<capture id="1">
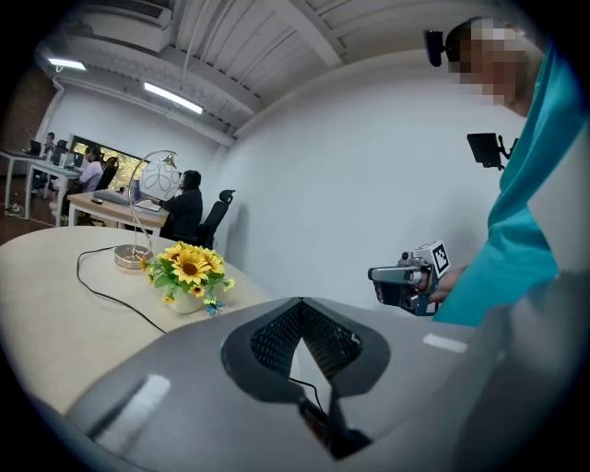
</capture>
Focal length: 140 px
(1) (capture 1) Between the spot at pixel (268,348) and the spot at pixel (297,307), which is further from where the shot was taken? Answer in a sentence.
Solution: Of the spot at pixel (297,307) and the spot at pixel (268,348), the more remote from the camera is the spot at pixel (297,307).
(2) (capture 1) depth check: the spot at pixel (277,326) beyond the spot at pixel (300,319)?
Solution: no
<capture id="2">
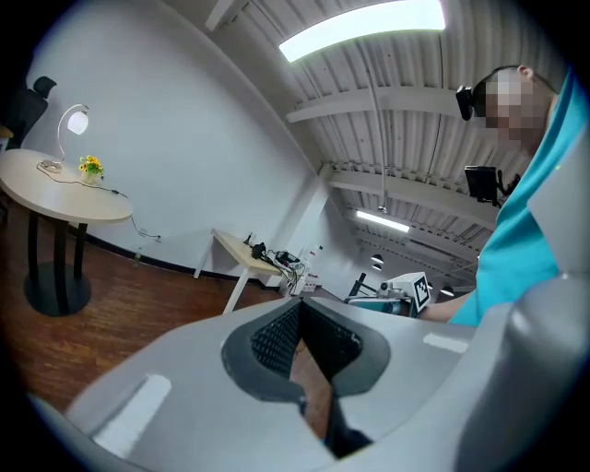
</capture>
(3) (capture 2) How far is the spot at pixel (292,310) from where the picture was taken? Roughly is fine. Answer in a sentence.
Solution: The spot at pixel (292,310) lies at roughly 4in from the camera.
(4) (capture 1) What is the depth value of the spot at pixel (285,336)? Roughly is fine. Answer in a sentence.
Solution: The z-distance from the camera to the spot at pixel (285,336) is 3in.
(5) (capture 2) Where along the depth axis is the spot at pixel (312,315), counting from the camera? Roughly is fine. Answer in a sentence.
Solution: Seen from the camera, the spot at pixel (312,315) lies at a depth of 4in.
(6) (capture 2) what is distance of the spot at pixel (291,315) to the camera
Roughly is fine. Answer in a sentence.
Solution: The camera's distance to the spot at pixel (291,315) comes out to 4in.
